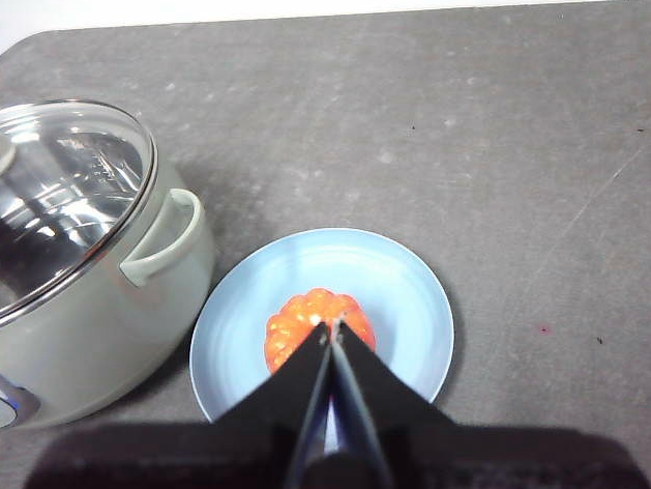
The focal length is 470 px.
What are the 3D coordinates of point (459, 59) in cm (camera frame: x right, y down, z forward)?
(17.0, -23.6, 59.4)

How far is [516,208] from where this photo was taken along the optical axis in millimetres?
422

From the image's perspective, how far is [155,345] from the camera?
341 millimetres

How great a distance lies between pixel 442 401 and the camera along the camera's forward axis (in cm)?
32.7

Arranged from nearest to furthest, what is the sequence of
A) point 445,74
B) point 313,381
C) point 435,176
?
point 313,381 → point 435,176 → point 445,74

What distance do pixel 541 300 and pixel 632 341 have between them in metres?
0.064

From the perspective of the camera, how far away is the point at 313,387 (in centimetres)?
9.1

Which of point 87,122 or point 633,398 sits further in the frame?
point 87,122

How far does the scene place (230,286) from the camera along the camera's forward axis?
0.399 m

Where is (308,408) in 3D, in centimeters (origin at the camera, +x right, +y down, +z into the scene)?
(-0.3, 3.0, 8.5)

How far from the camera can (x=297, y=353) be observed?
0.106m

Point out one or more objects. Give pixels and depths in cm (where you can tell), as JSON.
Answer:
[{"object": "blue plate", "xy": [407, 308], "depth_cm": 37.2}, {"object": "pumpkin", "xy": [304, 322]}]

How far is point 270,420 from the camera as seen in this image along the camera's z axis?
0.079 m

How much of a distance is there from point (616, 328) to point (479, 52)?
1.321ft

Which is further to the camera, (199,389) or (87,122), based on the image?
(87,122)

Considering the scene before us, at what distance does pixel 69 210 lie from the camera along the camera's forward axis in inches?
17.33

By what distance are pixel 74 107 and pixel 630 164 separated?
499 millimetres

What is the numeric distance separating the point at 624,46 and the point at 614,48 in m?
0.013
